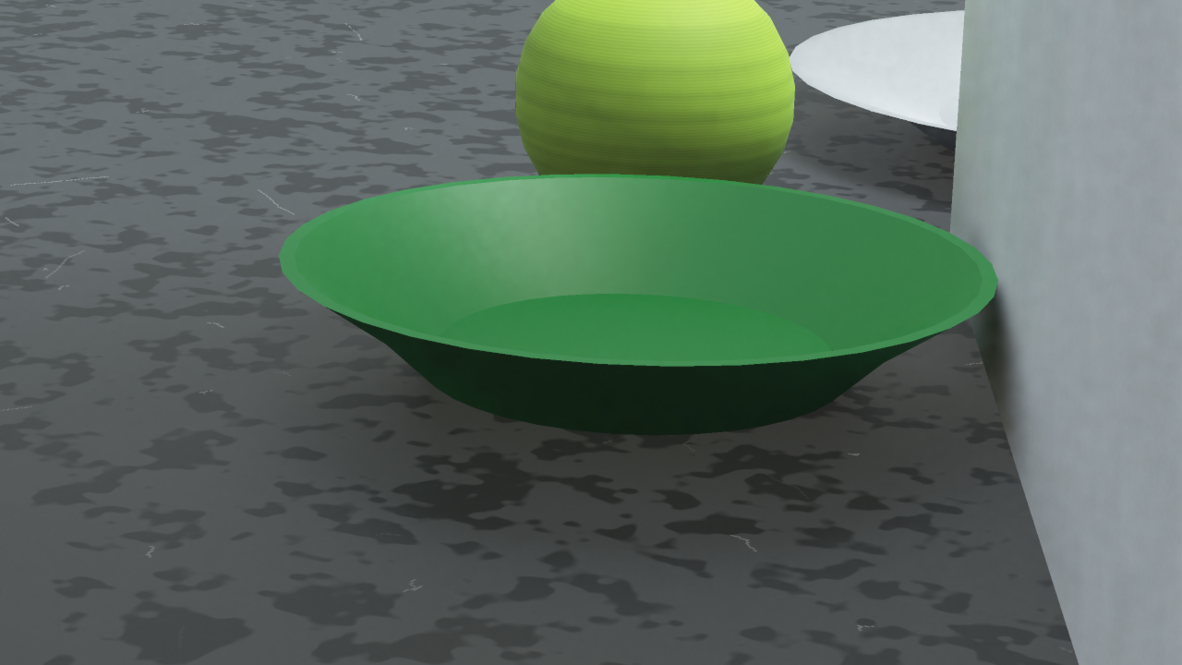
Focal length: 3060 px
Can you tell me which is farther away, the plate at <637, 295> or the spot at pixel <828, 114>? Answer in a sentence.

Measured from the camera, the farther of the plate at <637, 295> and the spot at pixel <828, 114> is the spot at pixel <828, 114>.

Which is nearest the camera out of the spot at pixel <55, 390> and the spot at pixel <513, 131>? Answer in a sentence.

Out of the spot at pixel <55, 390> and the spot at pixel <513, 131>, closest to the camera is the spot at pixel <55, 390>.

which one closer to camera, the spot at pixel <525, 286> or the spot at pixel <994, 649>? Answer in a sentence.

Comparing how far the spot at pixel <525, 286> and the spot at pixel <994, 649> are from the camera, the nearer is the spot at pixel <994, 649>.

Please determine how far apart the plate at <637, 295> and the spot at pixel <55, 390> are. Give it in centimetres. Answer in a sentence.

Between the plate at <637, 295> and the spot at pixel <55, 390>, the distance is 12.9 cm.

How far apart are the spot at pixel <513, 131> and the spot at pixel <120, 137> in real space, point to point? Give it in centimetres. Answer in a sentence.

The actual distance between the spot at pixel <513, 131> and the spot at pixel <120, 137> is close to 10.3 cm.

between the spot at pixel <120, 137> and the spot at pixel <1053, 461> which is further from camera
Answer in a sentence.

Of the spot at pixel <120, 137> and the spot at pixel <1053, 461>, the one with the larger depth is the spot at pixel <120, 137>.

